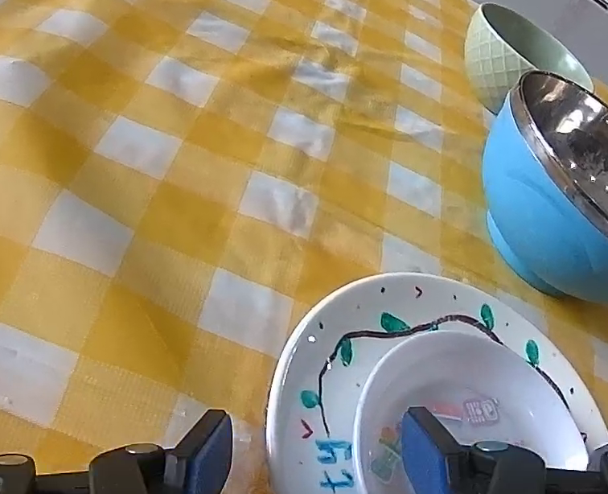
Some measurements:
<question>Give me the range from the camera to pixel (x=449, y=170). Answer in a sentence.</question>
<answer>I'd estimate 32 cm.</answer>
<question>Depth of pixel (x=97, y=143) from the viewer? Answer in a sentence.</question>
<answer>It's roughly 22 cm from the lens.</answer>
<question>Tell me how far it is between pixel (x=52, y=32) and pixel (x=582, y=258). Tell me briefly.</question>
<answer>~26 cm</answer>
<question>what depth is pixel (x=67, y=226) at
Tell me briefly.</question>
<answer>19 cm, roughly.</answer>
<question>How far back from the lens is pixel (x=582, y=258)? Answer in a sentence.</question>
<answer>The depth is 23 cm.</answer>
